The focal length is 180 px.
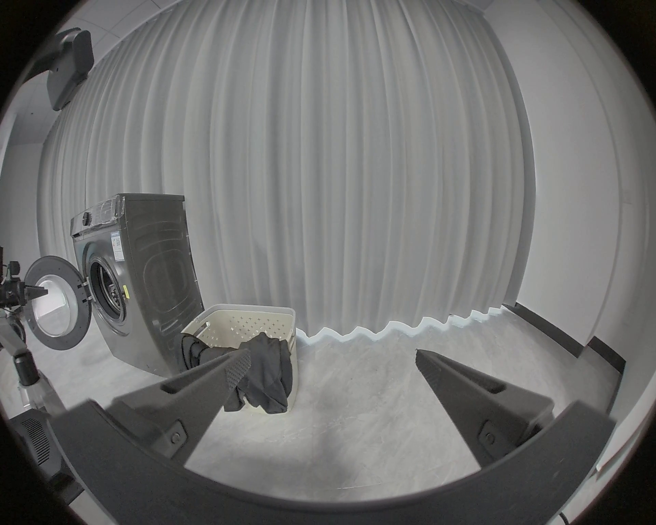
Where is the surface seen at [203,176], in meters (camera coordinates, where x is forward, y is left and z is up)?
(0.774, 0.673, 0.460)

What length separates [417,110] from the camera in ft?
2.133

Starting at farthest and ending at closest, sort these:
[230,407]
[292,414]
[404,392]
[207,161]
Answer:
[207,161] > [404,392] > [292,414] > [230,407]

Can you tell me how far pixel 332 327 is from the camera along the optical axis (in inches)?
40.82

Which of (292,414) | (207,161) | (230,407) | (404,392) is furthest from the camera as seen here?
(207,161)

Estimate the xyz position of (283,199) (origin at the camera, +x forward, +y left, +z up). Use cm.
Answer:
(81.8, 21.8, 30.2)

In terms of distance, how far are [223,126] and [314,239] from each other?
2.431 ft

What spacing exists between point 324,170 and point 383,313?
32.57 inches

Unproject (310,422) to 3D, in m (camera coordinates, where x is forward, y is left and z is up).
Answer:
(0.527, 0.071, -0.608)

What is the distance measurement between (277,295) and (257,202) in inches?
18.99

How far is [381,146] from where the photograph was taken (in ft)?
2.359

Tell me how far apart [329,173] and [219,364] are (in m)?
0.855

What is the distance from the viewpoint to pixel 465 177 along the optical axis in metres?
0.747

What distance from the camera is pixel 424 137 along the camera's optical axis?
27.19 inches

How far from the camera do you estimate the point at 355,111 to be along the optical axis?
66.7 centimetres

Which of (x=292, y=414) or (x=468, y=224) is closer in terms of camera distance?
(x=292, y=414)

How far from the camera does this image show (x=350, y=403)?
1.992ft

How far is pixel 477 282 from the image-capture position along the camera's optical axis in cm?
95.8

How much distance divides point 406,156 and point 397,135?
0.110m

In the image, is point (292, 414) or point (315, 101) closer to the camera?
point (292, 414)

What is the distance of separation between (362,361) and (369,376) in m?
0.108

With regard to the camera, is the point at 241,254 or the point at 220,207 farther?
the point at 241,254

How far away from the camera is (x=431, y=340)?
0.941 m
